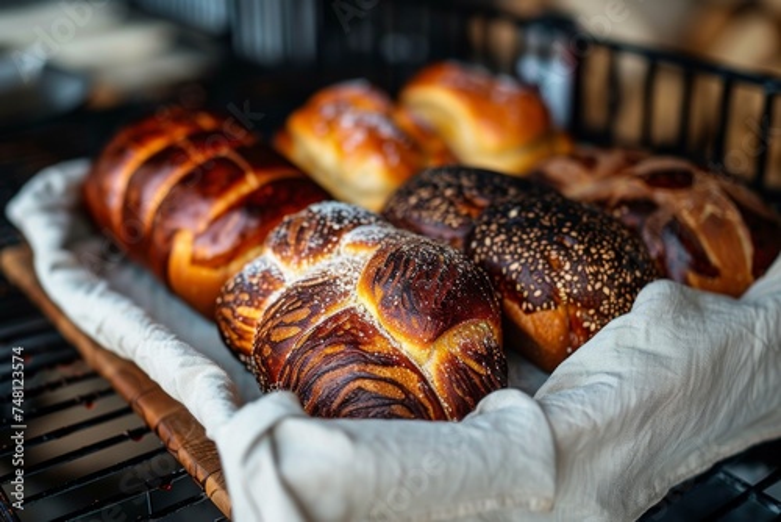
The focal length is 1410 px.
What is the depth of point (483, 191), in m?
0.849
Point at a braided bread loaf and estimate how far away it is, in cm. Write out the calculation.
Position in the image: (364, 318)
Endpoints: (227, 283), (505, 361)
Span in the image = sqrt((505 - 227)^2 + (361 - 283)^2) = 289 px
Real span: about 15.0 cm
Distance = focal length * real span / span in the image = 1410 * 15.0 / 289 = 73.2 cm
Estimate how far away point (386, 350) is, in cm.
71.0
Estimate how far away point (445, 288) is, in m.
0.732
